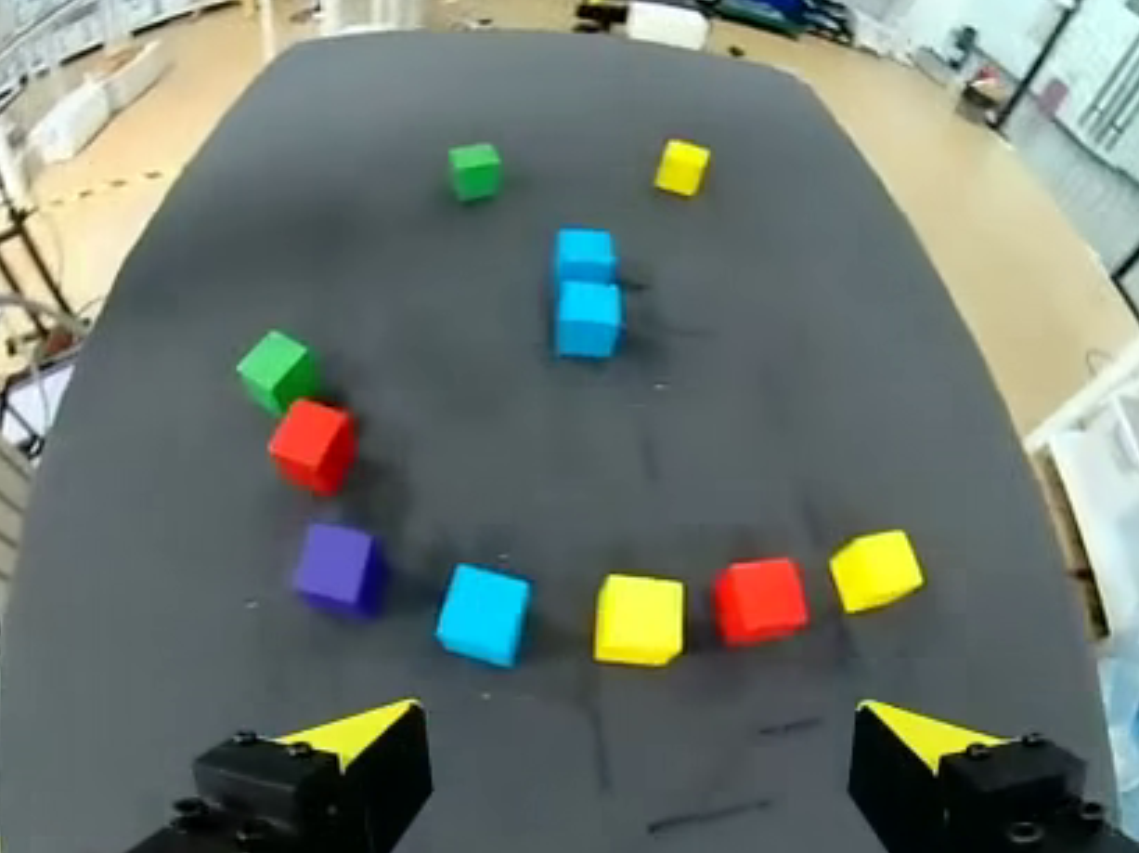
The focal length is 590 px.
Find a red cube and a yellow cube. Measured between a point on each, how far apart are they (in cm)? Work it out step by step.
Red cube: at (758, 595), depth ≈ 25.1 cm
Yellow cube: at (639, 620), depth ≈ 23.4 cm
Gap across the image ≈ 5.2 cm
Depth gap = 25.1 − 23.4 = 1.7 cm
Straight-line distance = √(gap across the image² + depth gap²) = √(5.2² + 1.7²) = 5.5 cm
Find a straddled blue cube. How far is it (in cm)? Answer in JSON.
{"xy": [485, 600], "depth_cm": 22.1}
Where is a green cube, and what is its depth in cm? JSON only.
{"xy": [274, 372], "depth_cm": 23.9}
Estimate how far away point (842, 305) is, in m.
0.40
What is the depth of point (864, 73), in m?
2.94
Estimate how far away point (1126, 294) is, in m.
2.55
